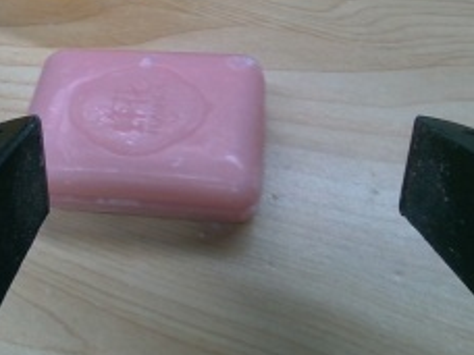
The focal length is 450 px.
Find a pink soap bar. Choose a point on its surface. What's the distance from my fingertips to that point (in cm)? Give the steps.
Where the fingertips would meet: pixel (222, 148), depth ≈ 11.2 cm
Pink soap bar: pixel (152, 117), depth ≈ 14.0 cm
Forward = object depth - fingertip depth = 14.0 - 11.2 = 2.8 cm
Right of the fingertips ≈ -1.9 cm
Down from the fingertips ≈ -0.8 cm
Straight-line distance = √(forward² + right² + down²) = √(2.8² + (-1.9)² + (-0.8)²) = 3.5 cm
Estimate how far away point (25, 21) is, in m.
0.203
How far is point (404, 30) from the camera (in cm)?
18.3
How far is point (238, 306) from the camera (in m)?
0.137
